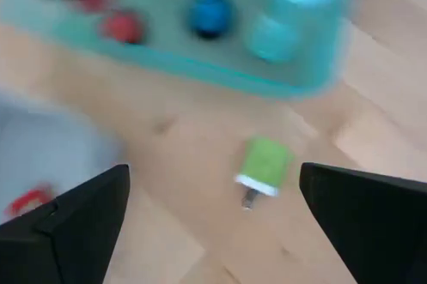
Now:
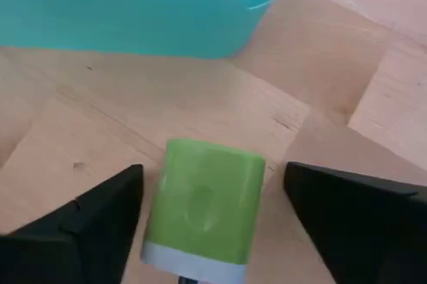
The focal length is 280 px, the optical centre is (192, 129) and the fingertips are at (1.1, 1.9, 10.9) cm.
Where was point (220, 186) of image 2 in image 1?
[272, 160]
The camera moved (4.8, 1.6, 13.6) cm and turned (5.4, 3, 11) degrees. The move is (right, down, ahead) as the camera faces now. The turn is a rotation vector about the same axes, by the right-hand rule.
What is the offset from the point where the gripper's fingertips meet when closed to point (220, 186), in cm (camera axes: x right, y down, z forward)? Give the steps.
Same point in image 1: (272, 160)
Lens distortion: small
With the camera's turn undone = (272, 160) rotated by (-5.4, -3, -11) degrees = (264, 172)
Disparity in x = 264 − 220 = 44 px
Pixels from centre = 264 − 192 = 72 px
Depth = (focal length × move right − pixels from centre × move ahead) / disparity = (280 × 4.8 − 72 × 13.6) / 44 = (1344 − 979.2) / 44 = 364.8 / 44 = 8.3 cm
Right of the camera = (x − centre x) × depth / focal length = (220 − 192) × 8.3 / 280 = 0.8 cm
Down from the camera = (y − centre y) × depth / focal length = (186 − 129) × 8.3 / 280 = 1.7 cm
From the fingertips = (right, down, depth) − fingertips = (0.8, 1.7, 8.3) − (1.1, 1.9, 10.9) = (-0.3, -0.2, -2.6) cm
Between the fingers? maybe
